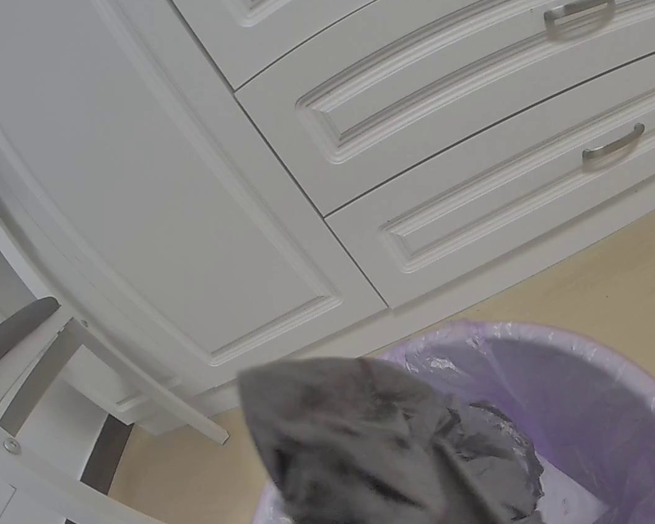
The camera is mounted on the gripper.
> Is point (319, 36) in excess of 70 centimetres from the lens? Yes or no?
No.
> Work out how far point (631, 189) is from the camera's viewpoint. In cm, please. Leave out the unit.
34.5
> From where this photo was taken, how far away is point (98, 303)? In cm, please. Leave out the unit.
52.4
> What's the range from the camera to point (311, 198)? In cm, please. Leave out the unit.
39.9
